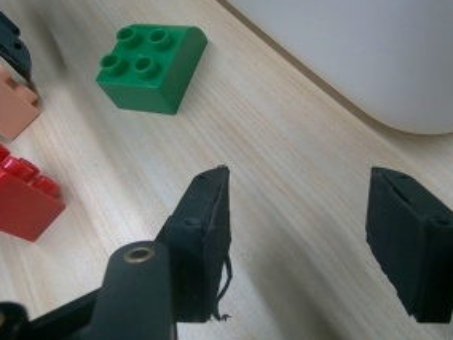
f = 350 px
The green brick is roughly four centimetres across.
